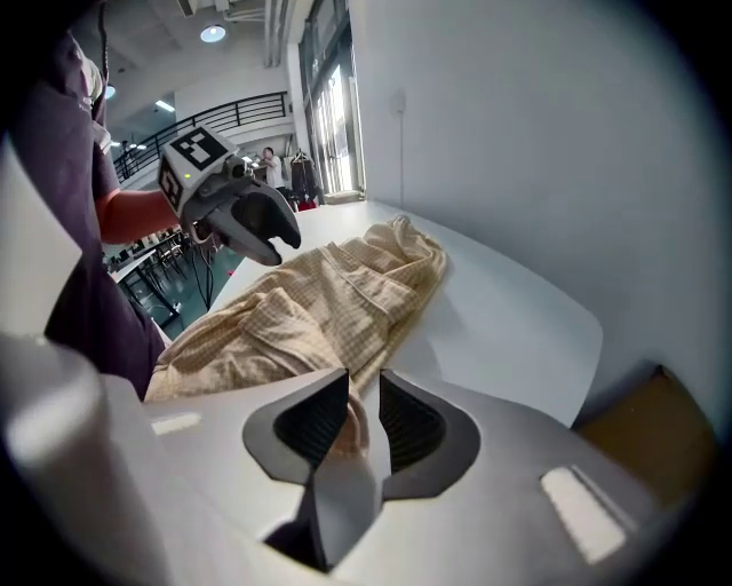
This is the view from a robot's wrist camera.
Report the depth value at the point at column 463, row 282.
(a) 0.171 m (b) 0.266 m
b
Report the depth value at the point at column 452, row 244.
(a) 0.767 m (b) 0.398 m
b
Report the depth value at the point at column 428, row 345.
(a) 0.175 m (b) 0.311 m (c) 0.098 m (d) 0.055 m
a
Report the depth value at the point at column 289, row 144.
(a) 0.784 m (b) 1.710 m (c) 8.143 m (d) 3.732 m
d
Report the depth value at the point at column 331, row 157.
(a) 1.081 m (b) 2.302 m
b
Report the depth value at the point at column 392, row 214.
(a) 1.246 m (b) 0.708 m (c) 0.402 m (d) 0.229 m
b
